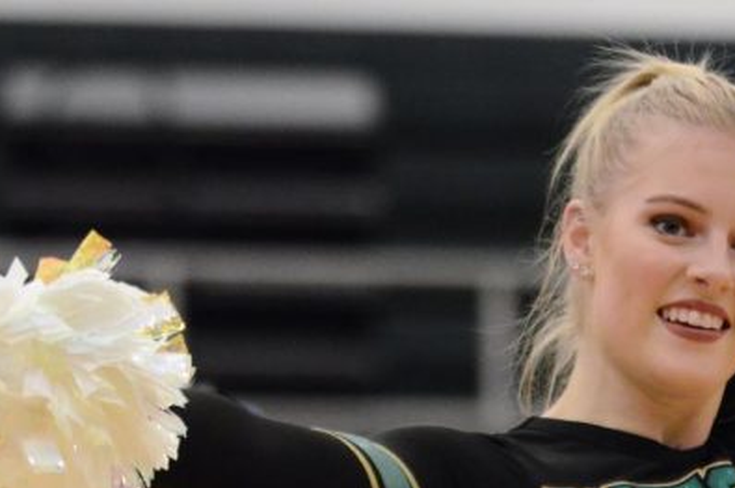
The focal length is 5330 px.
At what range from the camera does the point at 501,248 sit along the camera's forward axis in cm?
1676

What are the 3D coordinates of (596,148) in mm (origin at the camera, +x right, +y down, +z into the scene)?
(209, -88, 4865)

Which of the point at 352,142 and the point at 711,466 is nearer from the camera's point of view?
the point at 711,466

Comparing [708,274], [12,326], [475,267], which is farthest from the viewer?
[475,267]

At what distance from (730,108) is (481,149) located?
496 inches

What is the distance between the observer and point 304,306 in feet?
55.4

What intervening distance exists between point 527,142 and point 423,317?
0.82 metres

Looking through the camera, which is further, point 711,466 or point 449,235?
point 449,235

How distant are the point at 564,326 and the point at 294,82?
39.4 feet

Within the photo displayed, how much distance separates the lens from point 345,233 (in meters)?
17.1

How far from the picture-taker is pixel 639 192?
4656mm

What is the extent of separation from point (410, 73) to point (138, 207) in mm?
1099

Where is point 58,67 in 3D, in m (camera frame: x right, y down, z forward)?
(-0.98, -0.56, 16.93)

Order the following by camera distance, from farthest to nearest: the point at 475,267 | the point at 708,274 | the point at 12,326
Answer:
the point at 475,267
the point at 708,274
the point at 12,326

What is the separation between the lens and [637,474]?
4586 mm

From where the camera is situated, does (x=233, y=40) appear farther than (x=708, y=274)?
Yes

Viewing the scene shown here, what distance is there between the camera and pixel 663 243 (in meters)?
4.58

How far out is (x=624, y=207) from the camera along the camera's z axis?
4668 millimetres

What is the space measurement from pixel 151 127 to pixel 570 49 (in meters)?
1.35

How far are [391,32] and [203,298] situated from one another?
1046mm

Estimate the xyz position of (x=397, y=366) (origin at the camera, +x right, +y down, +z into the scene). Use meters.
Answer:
(0.09, 0.38, 16.44)

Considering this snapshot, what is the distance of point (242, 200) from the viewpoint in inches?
668

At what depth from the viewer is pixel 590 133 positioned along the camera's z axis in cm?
493
